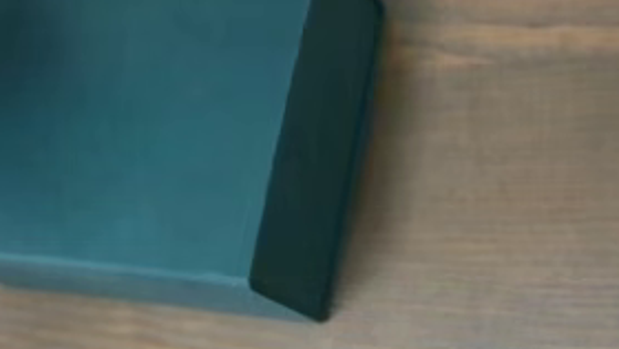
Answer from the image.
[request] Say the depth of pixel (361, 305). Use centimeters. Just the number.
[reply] 35.4
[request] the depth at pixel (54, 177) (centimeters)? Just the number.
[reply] 35.1
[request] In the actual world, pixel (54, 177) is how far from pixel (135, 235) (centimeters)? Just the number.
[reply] 5.7
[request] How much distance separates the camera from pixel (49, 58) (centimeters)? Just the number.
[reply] 38.1
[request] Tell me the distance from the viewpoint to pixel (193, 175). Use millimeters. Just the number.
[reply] 320
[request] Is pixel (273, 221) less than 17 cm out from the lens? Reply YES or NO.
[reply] NO
